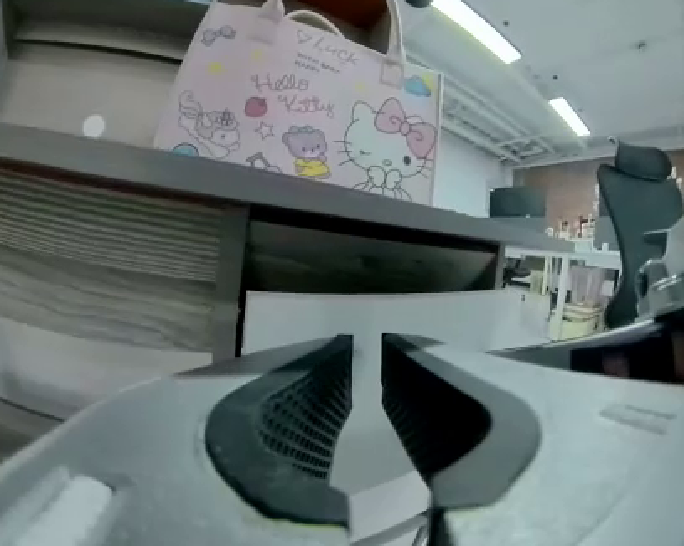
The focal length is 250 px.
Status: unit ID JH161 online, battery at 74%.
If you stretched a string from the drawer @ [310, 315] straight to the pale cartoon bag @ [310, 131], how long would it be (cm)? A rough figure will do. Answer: 24 centimetres.
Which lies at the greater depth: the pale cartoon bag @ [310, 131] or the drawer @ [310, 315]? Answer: The pale cartoon bag.
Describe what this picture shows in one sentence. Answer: A gripper with black fingers is in front of grey wood-grain furniture with a pale pink Hello Kitty bag on top, in a room with an office chair and ceiling lights in the background.
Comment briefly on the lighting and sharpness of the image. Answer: Brightly lit indoors, slightly soft focus
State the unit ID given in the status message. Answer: The unit ID is JH161.
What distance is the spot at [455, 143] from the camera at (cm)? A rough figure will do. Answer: 398 centimetres.
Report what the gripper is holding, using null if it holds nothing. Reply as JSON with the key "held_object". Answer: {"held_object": null}
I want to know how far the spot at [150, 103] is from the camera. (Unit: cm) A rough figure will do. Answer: 37 centimetres.
